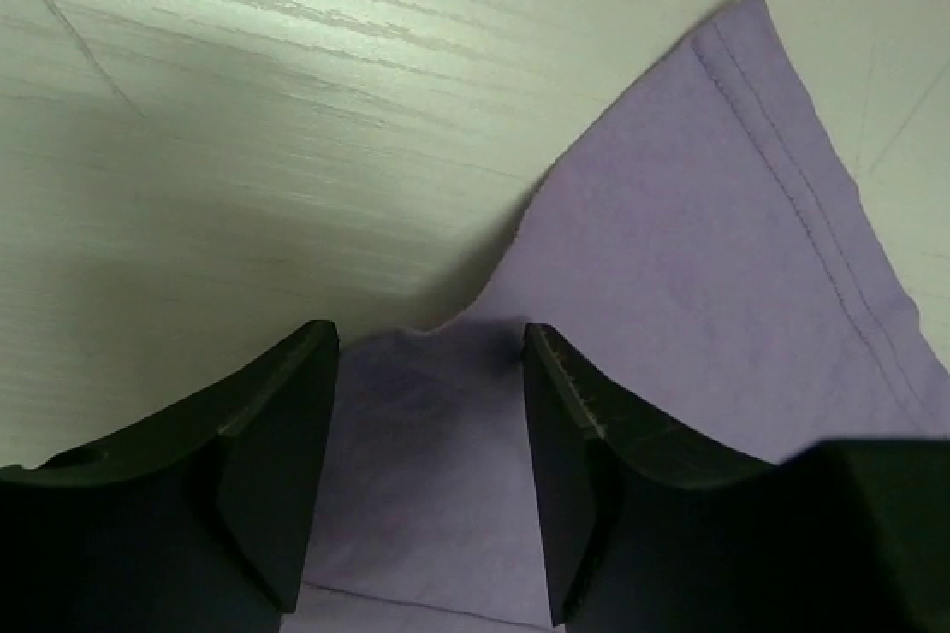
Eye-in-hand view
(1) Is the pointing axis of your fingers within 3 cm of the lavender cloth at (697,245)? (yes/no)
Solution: no
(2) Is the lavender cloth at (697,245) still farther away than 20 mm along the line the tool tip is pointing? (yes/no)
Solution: yes
